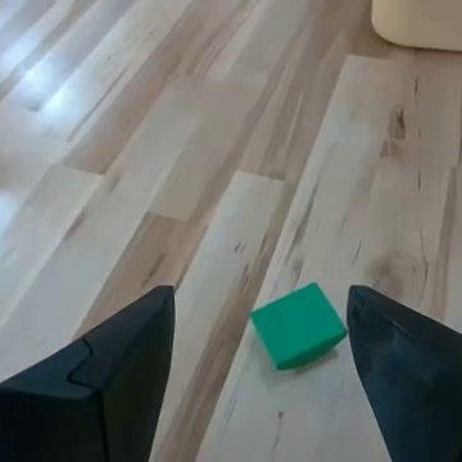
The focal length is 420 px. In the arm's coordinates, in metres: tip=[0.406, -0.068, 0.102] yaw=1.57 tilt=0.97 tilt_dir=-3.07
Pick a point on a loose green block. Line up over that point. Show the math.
Loose green block: pixel (299, 325)
Going straight down, the gripper lands at: (271, 406)
Gap right in the image: about 0.015 m
Gap up in the image: about 0.032 m
Image right, in the arm's axes = (cos(yaw), sin(yaw)) = (cos(1.57), sin(1.57)) = (0.001, 1.000)
Image up, in the arm's axes = (-sin(yaw), cos(yaw)) = (-1.000, 0.001)
Move = gap right * image right + gap up * image up = 0.015 * (0.001, 1.000) + 0.032 * (-1.000, 0.001) = (-0.032, 0.015) m
Target = tip + move = (0.406, -0.068) + (-0.032, 0.015) = (0.374, -0.053) m
Length of the move = sqrt((-0.032)^2 + 0.015^2) = 0.035 m
Lined up to begin with (within 0.02 m)? 0.035 >= 0.02, so no
